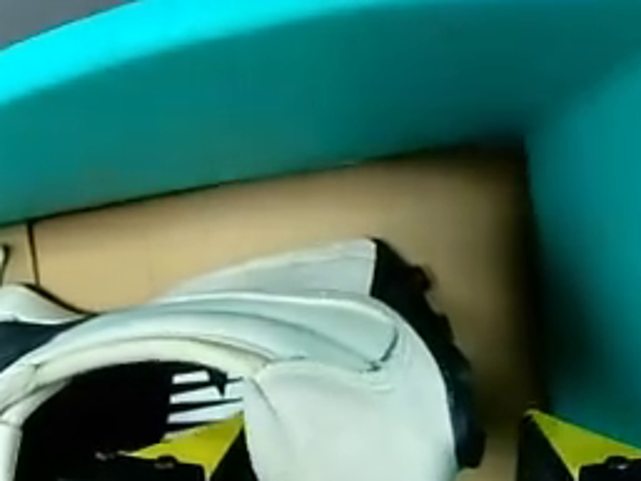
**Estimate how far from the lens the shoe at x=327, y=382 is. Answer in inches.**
3.5 in.

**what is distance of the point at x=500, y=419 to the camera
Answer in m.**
0.181 m.

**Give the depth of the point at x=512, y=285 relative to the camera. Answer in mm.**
180 mm.

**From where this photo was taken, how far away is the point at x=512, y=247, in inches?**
7.1 in.

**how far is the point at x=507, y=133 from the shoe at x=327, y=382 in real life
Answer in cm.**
11.4 cm.

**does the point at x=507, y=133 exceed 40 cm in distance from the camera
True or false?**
False.

